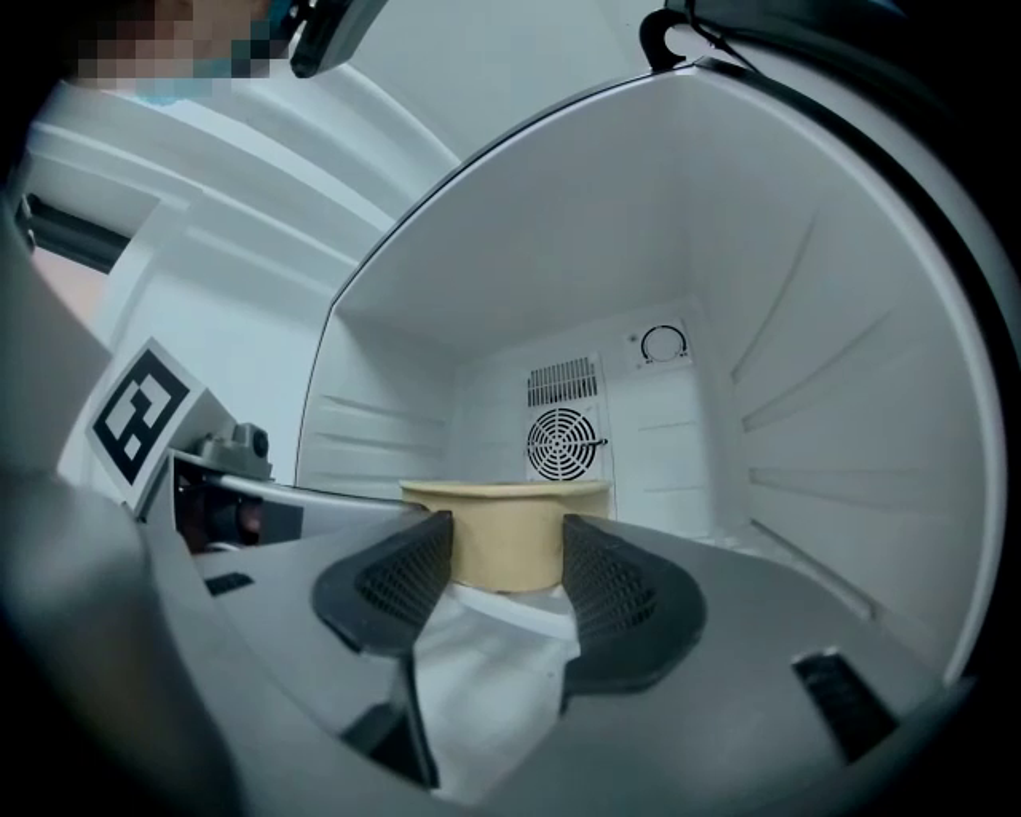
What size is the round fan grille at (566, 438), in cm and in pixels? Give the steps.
Real size ~ 8.2 cm
Endpoints: (536, 470), (586, 419)
Size in the image = sqrt((586 - 536)**2 + (470 - 419)**2) = 71 px
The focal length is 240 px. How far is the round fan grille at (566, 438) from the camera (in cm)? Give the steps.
Depth = focal length * real size / size in the image = 240 * 8.2 / 71 = 27.7 cm
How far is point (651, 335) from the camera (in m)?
0.23
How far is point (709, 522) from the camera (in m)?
0.17
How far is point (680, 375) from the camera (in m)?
0.21
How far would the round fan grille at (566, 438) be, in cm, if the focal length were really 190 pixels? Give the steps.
Depth = focal length * real size / size in the image = 190 * 8.2 / 71 = 21.9 cm
